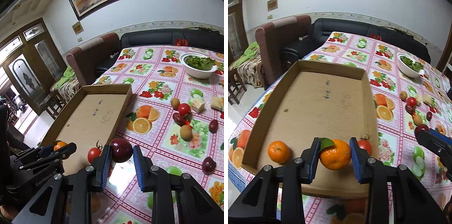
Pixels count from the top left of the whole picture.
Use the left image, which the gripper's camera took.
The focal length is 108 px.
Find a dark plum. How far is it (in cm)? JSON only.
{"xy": [121, 152], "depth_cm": 11.7}
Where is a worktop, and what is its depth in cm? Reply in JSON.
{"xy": [170, 157], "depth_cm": 17.9}
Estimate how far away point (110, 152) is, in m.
0.115
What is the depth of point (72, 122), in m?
0.318
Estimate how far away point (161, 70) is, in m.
0.375
